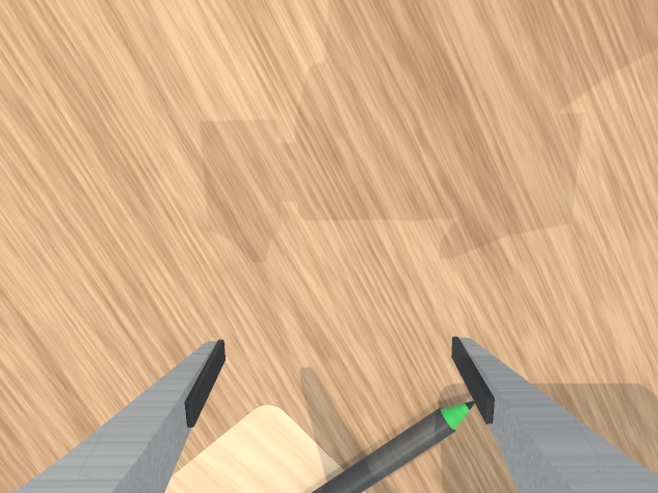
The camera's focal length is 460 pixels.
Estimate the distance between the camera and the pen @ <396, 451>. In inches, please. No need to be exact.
Approximately 7 inches
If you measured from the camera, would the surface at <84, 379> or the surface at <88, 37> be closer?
The surface at <88, 37>
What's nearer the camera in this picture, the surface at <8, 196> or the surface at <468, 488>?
The surface at <8, 196>
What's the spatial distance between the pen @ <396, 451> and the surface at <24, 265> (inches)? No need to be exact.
Approximately 6 inches
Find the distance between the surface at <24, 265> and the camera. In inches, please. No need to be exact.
Approximately 7 inches
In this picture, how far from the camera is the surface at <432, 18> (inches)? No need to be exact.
Approximately 6 inches
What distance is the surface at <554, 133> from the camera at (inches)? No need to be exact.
Approximately 6 inches
